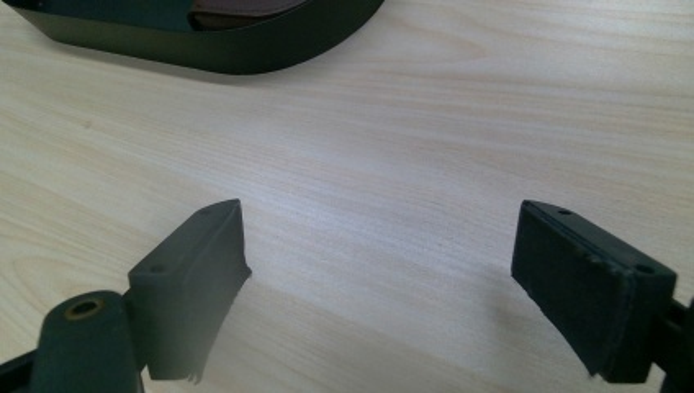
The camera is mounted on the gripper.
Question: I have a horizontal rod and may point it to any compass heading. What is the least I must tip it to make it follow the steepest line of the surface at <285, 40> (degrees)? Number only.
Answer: 89

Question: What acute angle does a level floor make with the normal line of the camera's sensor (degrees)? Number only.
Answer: 63

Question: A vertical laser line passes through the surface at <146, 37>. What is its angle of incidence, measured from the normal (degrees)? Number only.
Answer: 88

